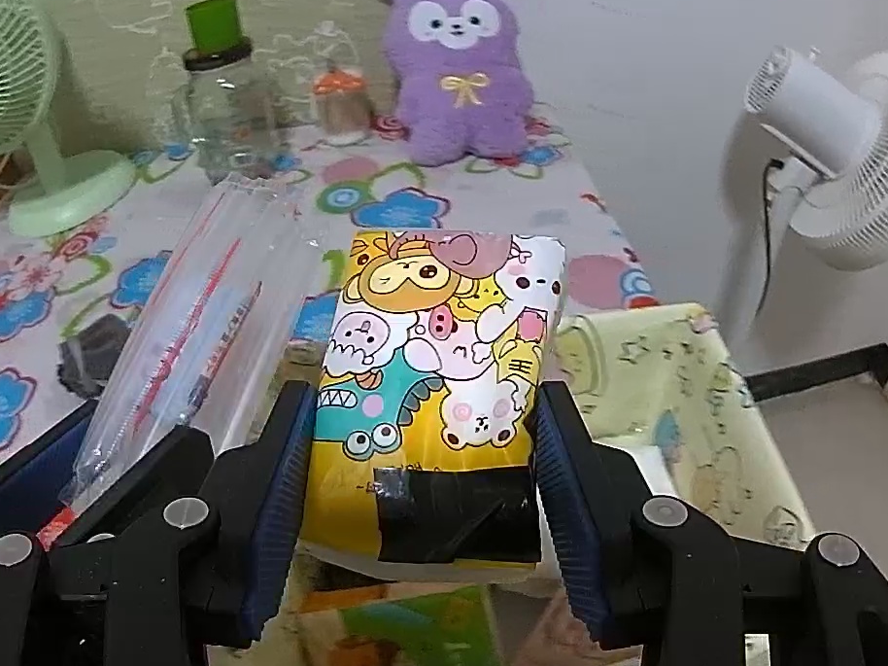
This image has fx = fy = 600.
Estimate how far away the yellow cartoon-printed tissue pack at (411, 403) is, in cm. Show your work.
Actual span ≈ 4.0 cm
Edge pixels: (319, 395), (528, 414)
Span in the image = sqrt((528 - 319)^2 + (414 - 395)^2) = 210 px
Depth = focal length * actual span / span in the image = 600 * 4.0 / 210 = 11.4 cm
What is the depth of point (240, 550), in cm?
7.2
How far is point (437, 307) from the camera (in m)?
0.123
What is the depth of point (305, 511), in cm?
10.3
